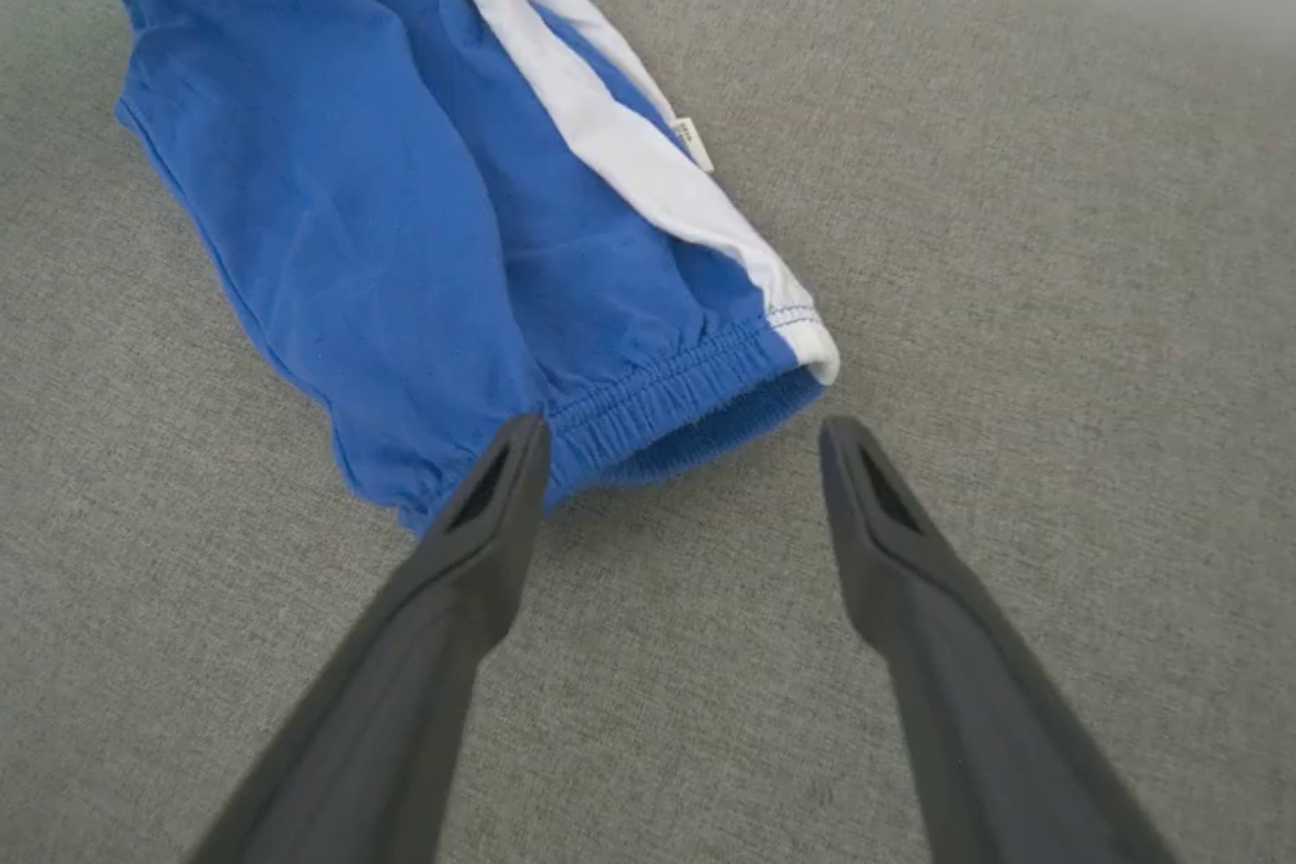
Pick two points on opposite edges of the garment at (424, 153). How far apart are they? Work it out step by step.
Physical size ≈ 15.9 cm
Endpoints: (226, 288), (610, 27)
Size in pixels = √((610 - 226)² + (288 - 27)²) = 464 px
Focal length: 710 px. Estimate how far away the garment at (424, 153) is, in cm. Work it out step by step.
Depth = focal length · physical size / size in pixels = 710 · 15.9 / 464 = 24.3 cm
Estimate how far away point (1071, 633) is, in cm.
19.1
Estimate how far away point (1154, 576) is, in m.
0.196
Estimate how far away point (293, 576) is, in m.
0.204
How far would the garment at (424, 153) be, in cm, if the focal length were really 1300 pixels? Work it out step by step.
Depth = focal length · physical size / size in pixels = 1300 · 15.9 / 464 = 44.5 cm
